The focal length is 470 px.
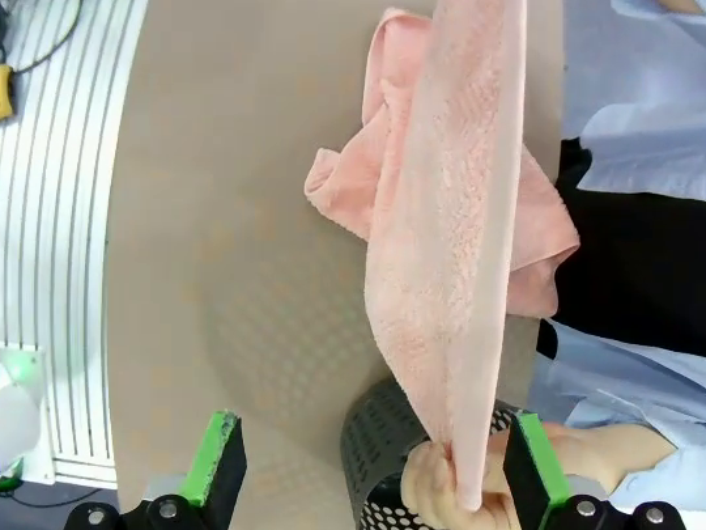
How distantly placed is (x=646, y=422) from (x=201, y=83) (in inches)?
23.52

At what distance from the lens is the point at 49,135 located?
606mm

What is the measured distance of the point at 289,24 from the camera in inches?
21.16

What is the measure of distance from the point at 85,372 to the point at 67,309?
103 millimetres

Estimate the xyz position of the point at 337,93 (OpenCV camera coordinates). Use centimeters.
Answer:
(-1.9, -21.2, 55.9)

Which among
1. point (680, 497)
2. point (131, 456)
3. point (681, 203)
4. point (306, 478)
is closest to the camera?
point (680, 497)

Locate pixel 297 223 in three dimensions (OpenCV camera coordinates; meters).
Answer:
(-0.067, -0.050, 0.562)

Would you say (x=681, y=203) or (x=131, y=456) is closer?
(x=681, y=203)

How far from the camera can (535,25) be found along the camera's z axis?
0.615m

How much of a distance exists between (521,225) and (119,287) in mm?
524

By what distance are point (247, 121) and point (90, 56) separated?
33.1cm

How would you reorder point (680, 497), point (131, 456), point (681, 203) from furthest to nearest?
point (131, 456) → point (681, 203) → point (680, 497)

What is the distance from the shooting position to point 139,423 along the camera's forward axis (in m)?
0.535

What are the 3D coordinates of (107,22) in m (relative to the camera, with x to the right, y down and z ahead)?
(-0.387, -0.387, 0.610)

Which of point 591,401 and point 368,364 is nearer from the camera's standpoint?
point 591,401

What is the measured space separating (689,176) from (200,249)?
592 mm

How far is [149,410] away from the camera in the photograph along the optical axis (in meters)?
0.537

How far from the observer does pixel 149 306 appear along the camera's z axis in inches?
20.80

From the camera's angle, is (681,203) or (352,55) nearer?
(681,203)

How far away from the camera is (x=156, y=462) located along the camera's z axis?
54.3cm

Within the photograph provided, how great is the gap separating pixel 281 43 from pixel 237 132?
0.126 m

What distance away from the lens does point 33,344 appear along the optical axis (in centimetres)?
62.2

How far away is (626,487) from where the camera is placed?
30.2 centimetres
